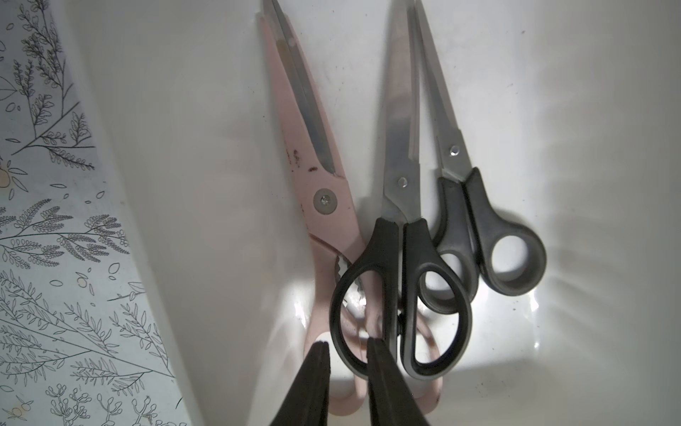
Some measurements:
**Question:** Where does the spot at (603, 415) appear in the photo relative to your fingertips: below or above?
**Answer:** below

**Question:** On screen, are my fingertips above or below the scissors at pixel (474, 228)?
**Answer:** below

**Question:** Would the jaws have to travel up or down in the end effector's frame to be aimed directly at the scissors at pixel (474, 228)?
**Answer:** up

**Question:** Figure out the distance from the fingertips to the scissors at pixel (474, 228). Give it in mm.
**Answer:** 80 millimetres

